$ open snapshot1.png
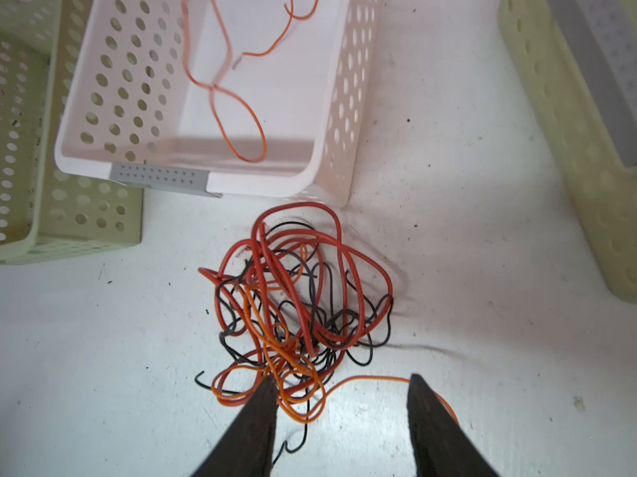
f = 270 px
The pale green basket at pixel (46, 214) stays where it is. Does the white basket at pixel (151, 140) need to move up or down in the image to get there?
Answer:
down
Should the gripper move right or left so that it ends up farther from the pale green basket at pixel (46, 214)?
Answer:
right
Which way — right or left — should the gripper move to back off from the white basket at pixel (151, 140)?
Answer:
right
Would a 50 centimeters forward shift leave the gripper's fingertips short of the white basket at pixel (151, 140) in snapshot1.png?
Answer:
no
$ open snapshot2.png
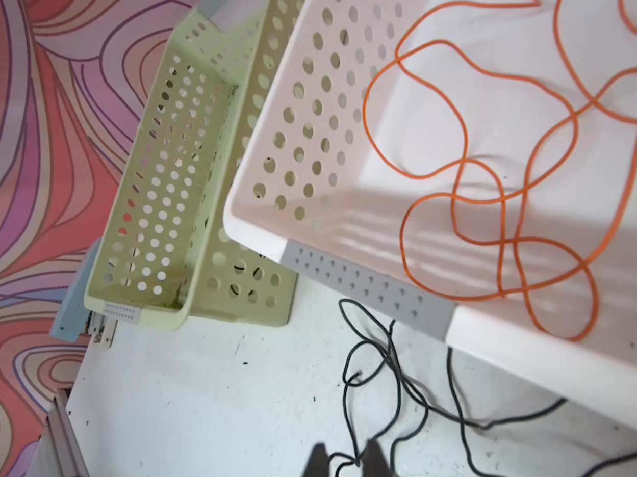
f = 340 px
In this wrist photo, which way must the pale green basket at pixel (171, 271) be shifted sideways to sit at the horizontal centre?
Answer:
right
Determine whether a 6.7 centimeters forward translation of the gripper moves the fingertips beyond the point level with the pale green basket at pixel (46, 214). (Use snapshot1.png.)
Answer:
no
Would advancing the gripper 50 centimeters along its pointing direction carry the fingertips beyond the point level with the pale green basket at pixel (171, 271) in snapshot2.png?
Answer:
yes
